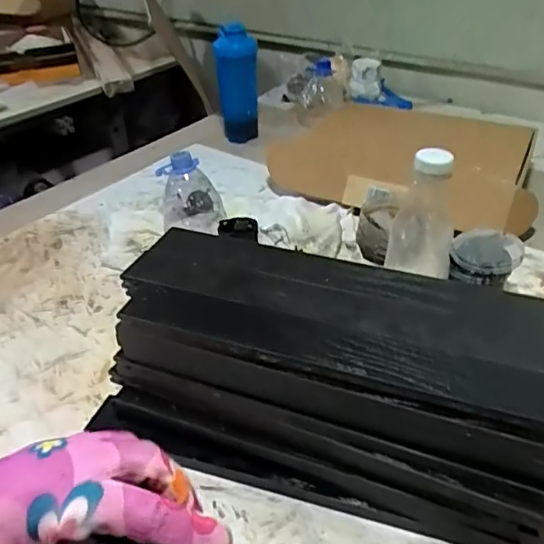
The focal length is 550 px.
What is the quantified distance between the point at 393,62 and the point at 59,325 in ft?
3.497

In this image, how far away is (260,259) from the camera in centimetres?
55.9

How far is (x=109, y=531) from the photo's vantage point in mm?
235

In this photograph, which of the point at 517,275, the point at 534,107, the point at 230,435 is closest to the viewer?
the point at 230,435

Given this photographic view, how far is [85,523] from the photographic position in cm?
23.2

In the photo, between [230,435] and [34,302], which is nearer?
[230,435]

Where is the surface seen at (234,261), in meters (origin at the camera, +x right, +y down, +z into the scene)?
(-0.037, -0.011, 0.557)

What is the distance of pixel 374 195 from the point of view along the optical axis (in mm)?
883

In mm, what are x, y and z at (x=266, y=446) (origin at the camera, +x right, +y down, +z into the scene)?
(-5, 161, 509)

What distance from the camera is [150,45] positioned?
6.110 ft

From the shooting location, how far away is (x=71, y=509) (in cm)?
23.0

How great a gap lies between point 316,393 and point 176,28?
5.129 ft

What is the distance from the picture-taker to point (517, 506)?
41.7 centimetres

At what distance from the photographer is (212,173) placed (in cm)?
103.2

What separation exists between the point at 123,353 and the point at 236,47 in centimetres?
78.3

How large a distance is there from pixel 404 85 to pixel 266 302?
106.5 centimetres

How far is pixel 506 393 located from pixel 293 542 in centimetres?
22.2

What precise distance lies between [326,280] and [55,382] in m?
0.361

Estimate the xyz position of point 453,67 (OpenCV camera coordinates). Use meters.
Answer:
(0.438, -0.492, 1.330)

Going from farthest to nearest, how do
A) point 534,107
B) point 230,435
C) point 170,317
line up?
point 534,107
point 230,435
point 170,317

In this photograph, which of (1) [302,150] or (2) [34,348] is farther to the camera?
(1) [302,150]

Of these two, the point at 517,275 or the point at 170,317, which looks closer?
the point at 170,317

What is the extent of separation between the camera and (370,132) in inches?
40.78
